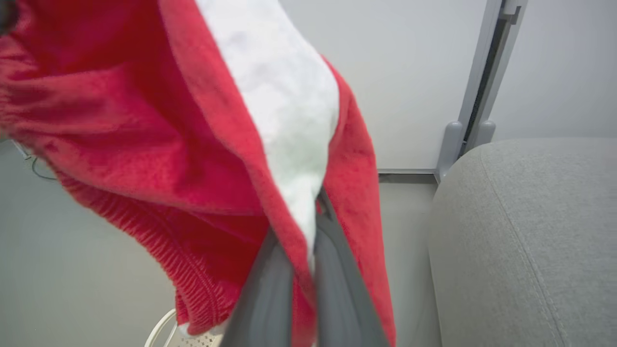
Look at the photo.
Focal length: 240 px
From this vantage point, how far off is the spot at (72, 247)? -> 77.3 centimeters
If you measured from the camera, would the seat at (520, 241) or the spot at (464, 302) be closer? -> the seat at (520, 241)
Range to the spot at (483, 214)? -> 29.8 centimeters
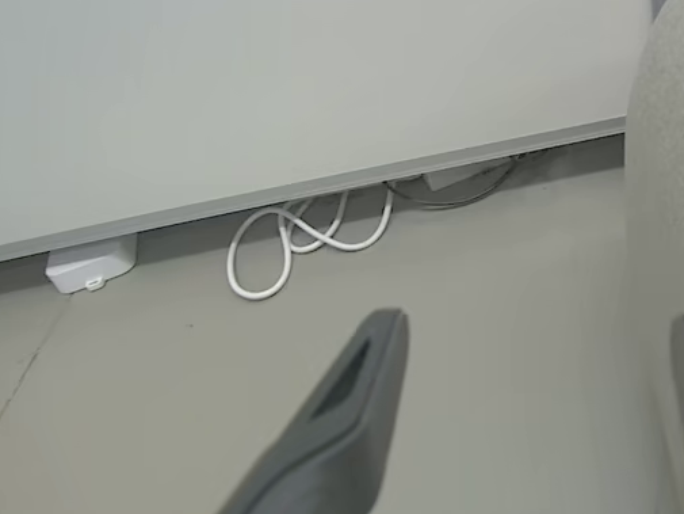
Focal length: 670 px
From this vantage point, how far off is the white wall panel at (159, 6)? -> 67.0 centimeters
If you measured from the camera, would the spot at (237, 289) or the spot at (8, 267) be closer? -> the spot at (237, 289)
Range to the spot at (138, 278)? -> 89.1 centimeters
